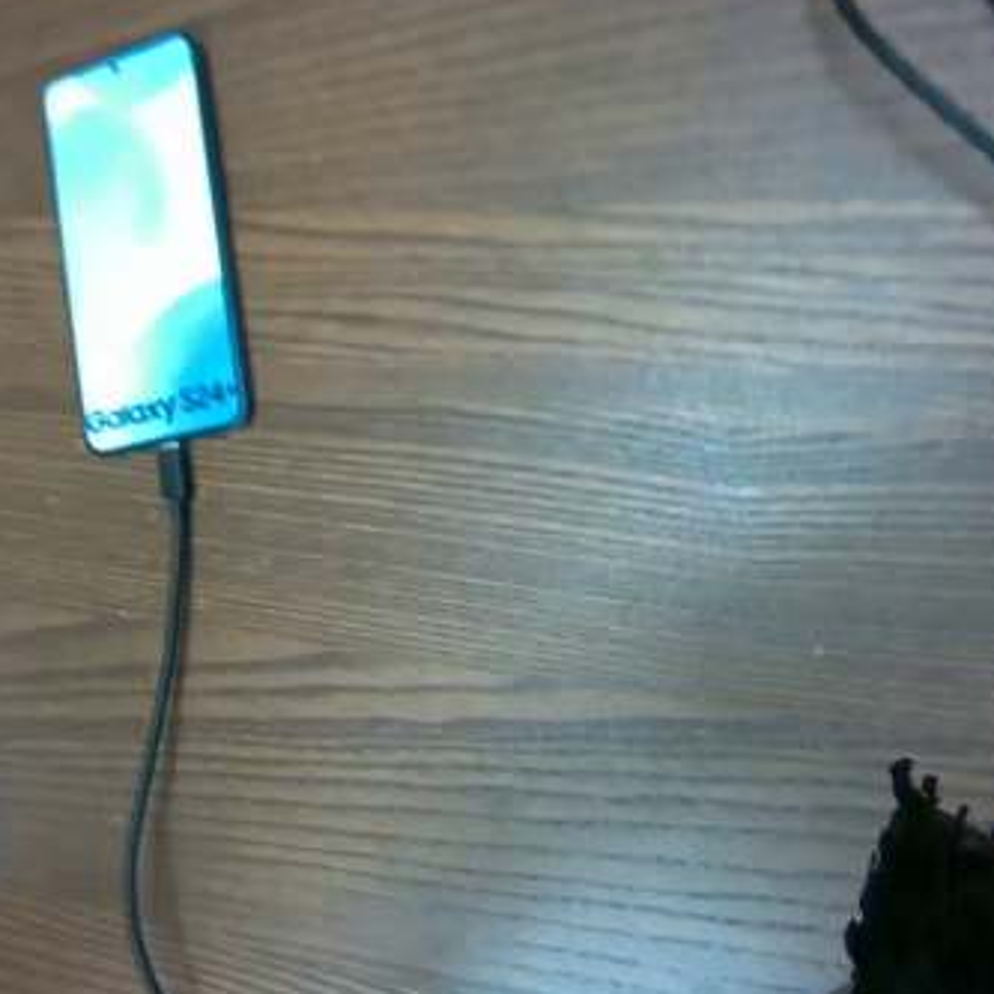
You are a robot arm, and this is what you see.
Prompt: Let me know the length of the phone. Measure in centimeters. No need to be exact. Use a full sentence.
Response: The true length of the phone, not its pixel size, is 16 cm.

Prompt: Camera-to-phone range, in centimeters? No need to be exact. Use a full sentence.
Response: The estimated depth of the phone from the camera is 39 cm.

